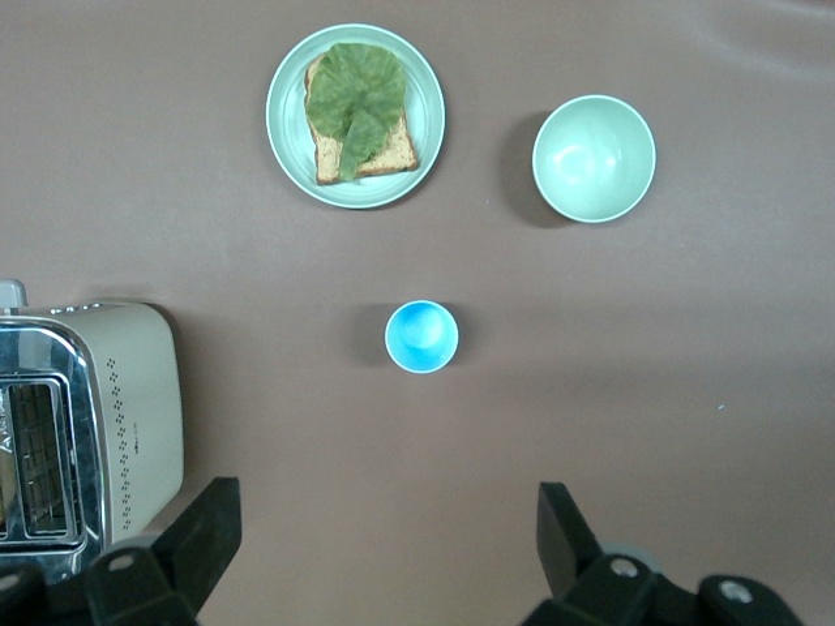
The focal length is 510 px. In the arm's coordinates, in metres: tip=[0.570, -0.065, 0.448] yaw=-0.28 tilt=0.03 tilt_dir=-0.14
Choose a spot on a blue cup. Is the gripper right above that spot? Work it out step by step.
Blue cup: at (422, 331)
Where the gripper would land: (402, 340)
Error right in the image ≈ 0.023 m
Error up in the image ≈ 0.009 m
Image right, in the arm's axes = (cos(yaw), sin(yaw)) = (cos(-0.28), sin(-0.28)) = (0.961, -0.276)
Image up, in the arm's axes = (-sin(yaw), cos(yaw)) = (0.276, 0.961)
Move = error right · image right + error up · image up = 0.023 · (0.961, -0.276) + 0.009 · (0.276, 0.961) = (0.025, 0.002) m
Target = tip + move = (0.570, -0.065) + (0.025, 0.002) = (0.595, -0.063) m
Distance to move = √(0.025² + 0.002²) = 0.025 m
Lined up (within 0.02 m)? 0.025 ≥ 0.02, so no
